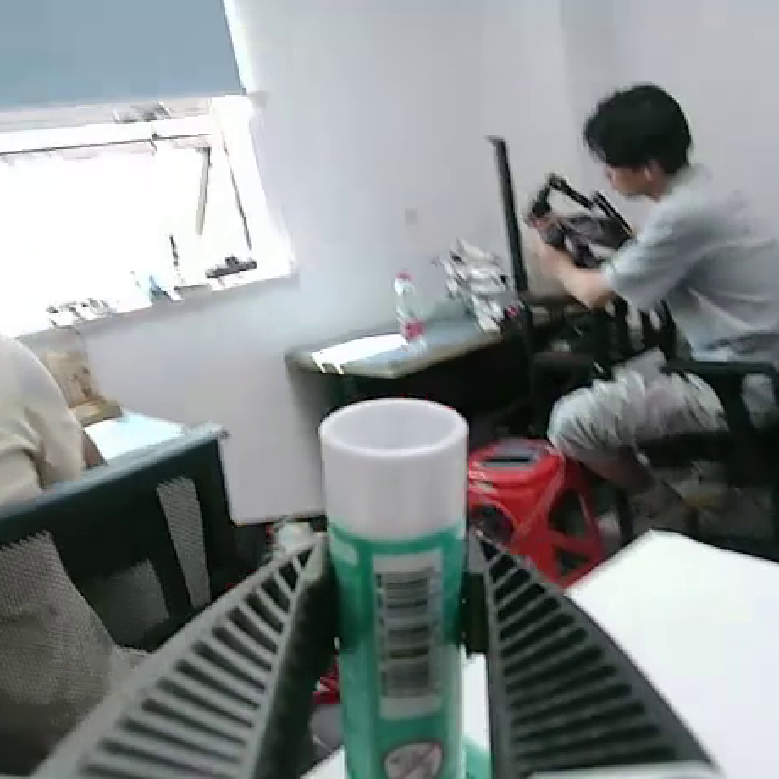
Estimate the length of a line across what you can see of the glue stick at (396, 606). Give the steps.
True span ≈ 1.8 cm
Edge pixels: (341, 606), (459, 606)
Span in pixels = 459 - 341 = 118 px
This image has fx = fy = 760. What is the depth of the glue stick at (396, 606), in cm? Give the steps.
Distance = focal length * true span / span in pixels = 760 * 1.8 / 118 = 11.6 cm
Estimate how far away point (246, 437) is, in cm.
251.0
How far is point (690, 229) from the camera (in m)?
1.758
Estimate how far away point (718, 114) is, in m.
2.598
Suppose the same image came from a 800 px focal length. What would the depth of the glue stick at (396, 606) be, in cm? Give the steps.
Distance = focal length * true span / span in pixels = 800 * 1.8 / 118 = 12.2 cm
